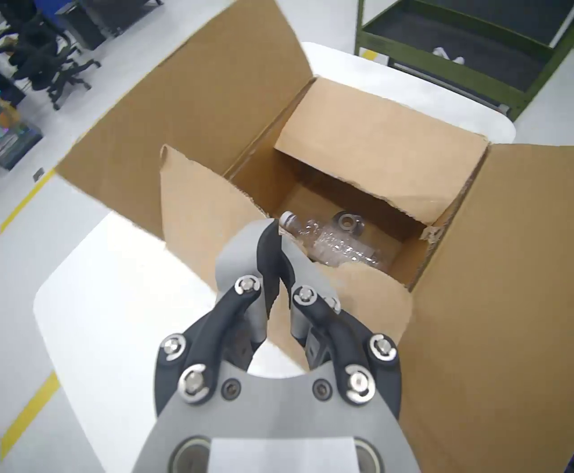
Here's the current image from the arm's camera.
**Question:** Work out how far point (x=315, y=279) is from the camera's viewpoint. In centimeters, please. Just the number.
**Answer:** 10.5

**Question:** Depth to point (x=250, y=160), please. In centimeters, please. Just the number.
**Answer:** 27.9

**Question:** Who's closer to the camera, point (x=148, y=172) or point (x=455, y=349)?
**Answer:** point (x=455, y=349)

